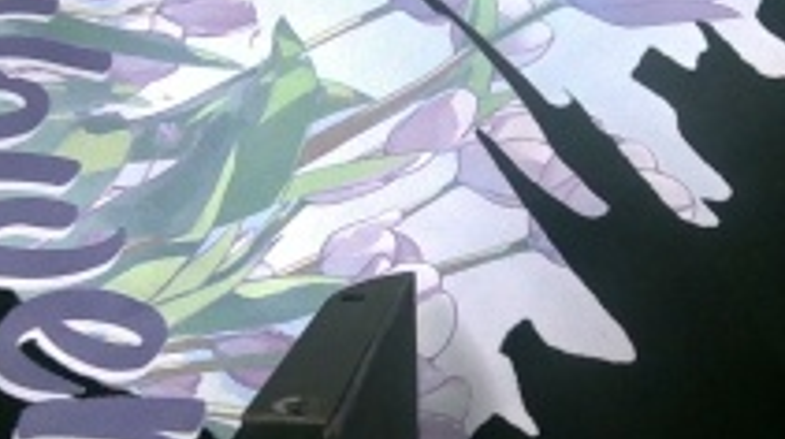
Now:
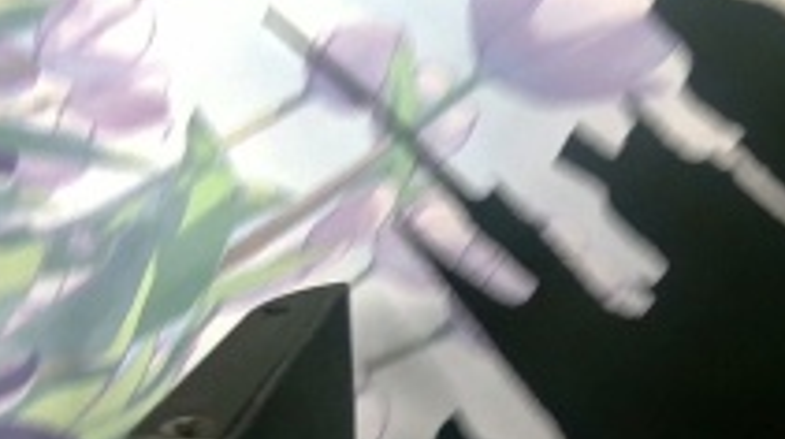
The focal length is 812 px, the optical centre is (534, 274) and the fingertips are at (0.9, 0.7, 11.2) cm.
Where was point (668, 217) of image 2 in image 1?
[738, 134]
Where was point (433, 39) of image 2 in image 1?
out of view
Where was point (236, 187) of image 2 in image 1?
[316, 86]
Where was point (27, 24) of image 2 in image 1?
out of view
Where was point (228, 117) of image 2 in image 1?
[313, 20]
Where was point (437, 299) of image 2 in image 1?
[516, 209]
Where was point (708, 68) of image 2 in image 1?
[778, 1]
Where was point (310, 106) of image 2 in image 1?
[393, 13]
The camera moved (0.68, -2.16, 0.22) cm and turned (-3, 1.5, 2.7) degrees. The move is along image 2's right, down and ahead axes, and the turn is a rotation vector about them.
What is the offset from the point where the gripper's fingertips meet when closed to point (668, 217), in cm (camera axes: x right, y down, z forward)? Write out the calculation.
In image 1: (738, 134)
Lens distortion: small
With the camera's turn undone = (738, 134) rotated by (3, -1.5, -2.7) degrees = (710, 82)
Parallax in y = 82 - 217 = -135 px
Pixels from centre = 82 - 274 = -192 px
Depth = (focal length * move down - pixels from centre * move ahead) / parallax = (812 * (-2.16) - (-192) * 0.22) / (-135) = (-1753.92 - (-42.24)) / (-135) = -1711.68 / (-135) = 12.7 cm
Right of the camera = (x - centre x) * depth / focal length = (668 - 534) * 12.7 / 812 = 2.1 cm
Down from the camera = (y - centre y) * depth / focal length = (217 - 274) * 12.7 / 812 = -0.9 cm
Offset = (right, down, depth) - fingertips = (2.1, -0.9, 12.7) - (0.9, 0.7, 11.2) = (1.2, -1.6, 1.5) cm
Between the fingers? no
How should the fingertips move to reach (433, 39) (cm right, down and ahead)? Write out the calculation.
In image 1: out of view, so can't triangulate
Estimated depth ≈ 13.4 cm
Right of the camera = (x - centre x) * depth / focal length = (433 - 534) * 13.4 / 812 = -1.7 cm
Down from the camera = (y - centre y) * depth / focal length = (39 - 274) * 13.4 / 812 = -3.9 cm
Offset = (right, down, depth) - fingertips = (-1.7, -3.9, 13.4) - (0.9, 0.7, 11.2) = (-2.6, -4.6, 2.2) cm
Between the fingers? no
